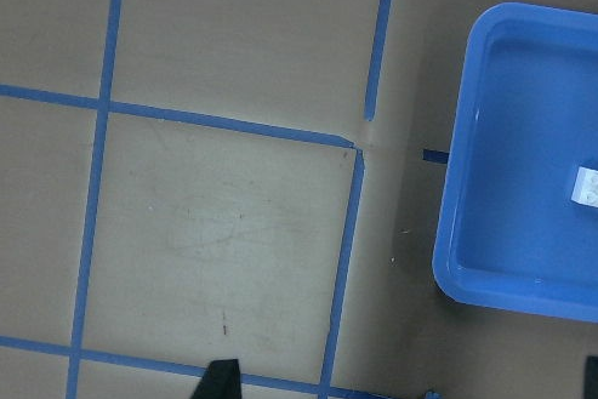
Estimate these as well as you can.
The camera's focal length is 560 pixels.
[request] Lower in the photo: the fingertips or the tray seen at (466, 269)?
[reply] The fingertips.
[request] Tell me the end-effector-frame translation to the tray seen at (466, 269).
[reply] Right: 3.0 in, then down: 3.2 in, then forward: 14.0 in.
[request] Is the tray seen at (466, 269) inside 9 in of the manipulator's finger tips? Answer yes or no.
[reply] No.
